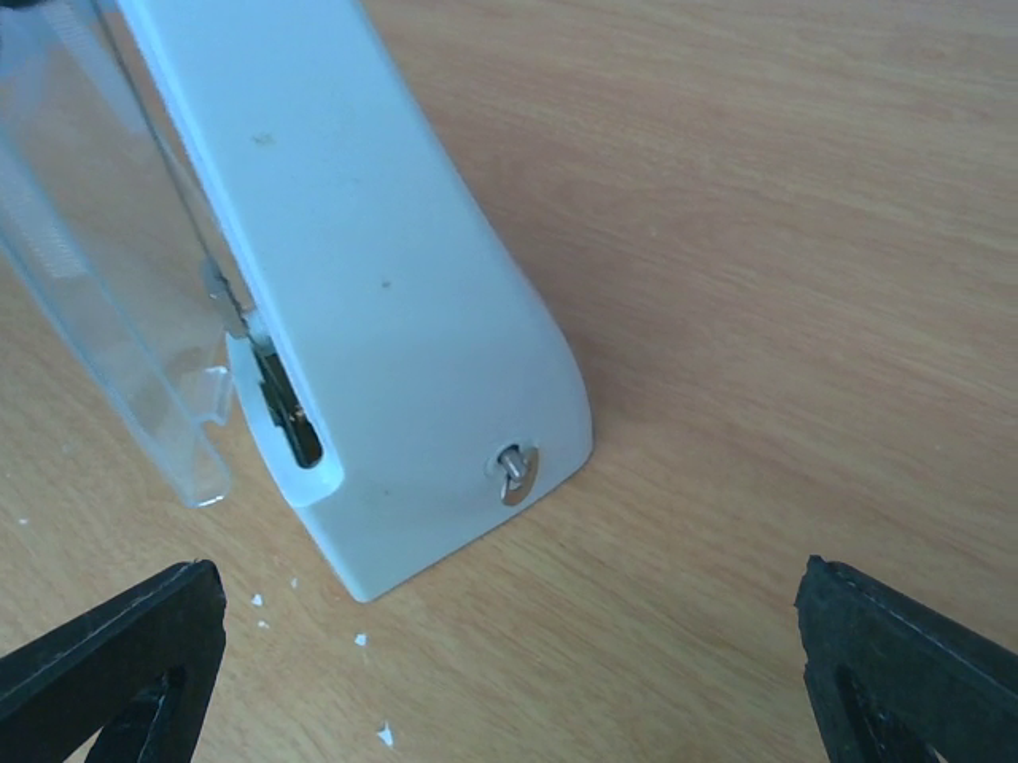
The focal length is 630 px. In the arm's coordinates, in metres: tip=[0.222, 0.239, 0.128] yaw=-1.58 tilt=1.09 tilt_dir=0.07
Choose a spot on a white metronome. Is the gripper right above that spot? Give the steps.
White metronome: at (404, 377)
Where the gripper would land: (563, 713)
Gap right in the image ≈ -0.031 m
Gap up in the image ≈ 0.064 m
Image right, in the arm's axes = (cos(yaw), sin(yaw)) = (cos(-1.58), sin(-1.58)) = (-0.009, -1.000)
Image up, in the arm's axes = (-sin(yaw), cos(yaw)) = (1.000, -0.009)
Move = gap right × image right + gap up × image up = -0.031 × (-0.009, -1.000) + 0.064 × (1.000, -0.009) = (0.064, 0.030) m
New position = tip + move = (0.222, 0.239) + (0.064, 0.030) = (0.286, 0.269) m
Length of the move = √(0.064² + 0.030²) = 0.071 m
Lined up (within 0.02 m)? 0.071 ≥ 0.02, so no
